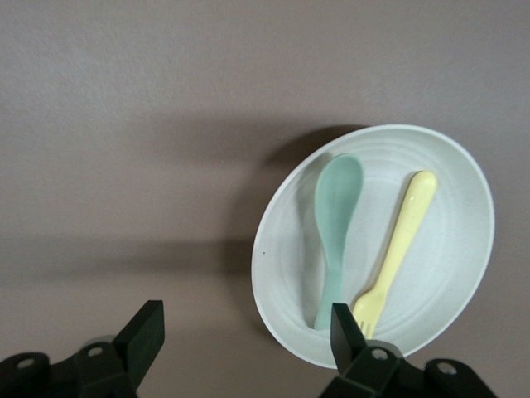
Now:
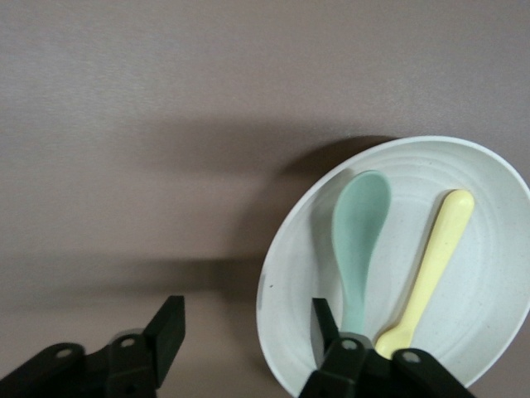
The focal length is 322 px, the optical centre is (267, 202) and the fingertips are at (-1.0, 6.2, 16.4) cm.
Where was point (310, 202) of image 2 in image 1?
[295, 182]
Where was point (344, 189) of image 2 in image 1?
[323, 170]
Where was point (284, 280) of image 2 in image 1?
[275, 249]
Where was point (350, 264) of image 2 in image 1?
[331, 235]
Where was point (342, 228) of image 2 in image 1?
[323, 204]
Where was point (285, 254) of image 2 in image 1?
[274, 228]
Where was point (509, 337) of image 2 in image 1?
[467, 298]
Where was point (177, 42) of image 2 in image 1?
[184, 46]
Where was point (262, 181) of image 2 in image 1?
[255, 164]
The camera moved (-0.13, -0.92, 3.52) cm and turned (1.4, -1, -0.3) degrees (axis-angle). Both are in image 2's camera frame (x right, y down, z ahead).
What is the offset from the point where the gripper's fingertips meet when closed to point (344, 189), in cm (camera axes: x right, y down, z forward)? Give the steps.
In image 1: (323, 170)
Lens distortion: small
Corrected for the turn = (323, 170) rotated by (-1.4, 1, 0.3) degrees = (329, 178)
Disparity in x = 329 - 344 = -15 px
Pixels from centre = 329 - 267 = 62 px
Depth = (focal length · move right - pixels from centre · move ahead) / disparity = (322 · (-0.13) - 62 · 3.52) / (-15) = (-41.86 - 218.24) / (-15) = -260.1 / (-15) = 17.3 cm
Right of the camera = (x - centre x) · depth / focal length = (344 - 267) · 17.3 / 322 = 4.1 cm
Down from the camera = (y - centre y) · depth / focal length = (189 - 202) · 17.3 / 322 = -0.7 cm
Offset = (right, down, depth) - fingertips = (4.1, -0.7, 17.3) - (-1.0, 6.2, 16.4) = (5.1, -6.9, 0.9) cm
Between the fingers? no
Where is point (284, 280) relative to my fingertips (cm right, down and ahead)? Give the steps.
In image 1: (275, 249)
Lens distortion: small
Corrected for the turn = (275, 249) rotated by (-1.4, 1, 0.3) degrees = (280, 257)
Disparity in y = 257 - 280 = -23 px
Pixels from centre = 257 - 202 = 55 px
Depth = (focal length · move down - pixels from centre · move ahead) / disparity = (322 · (-0.92) - 55 · 3.52) / (-23) = (-296.24 - 193.6) / (-23) = -489.84 / (-23) = 21.3 cm
Right of the camera = (x - centre x) · depth / focal length = (284 - 267) · 21.3 / 322 = 1.1 cm
Down from the camera = (y - centre y) · depth / focal length = (280 - 202) · 21.3 / 322 = 5.2 cm
Offset = (right, down, depth) - fingertips = (1.1, 5.2, 21.3) - (-1.0, 6.2, 16.4) = (2.1, -1.0, 4.9) cm
Between the fingers? no
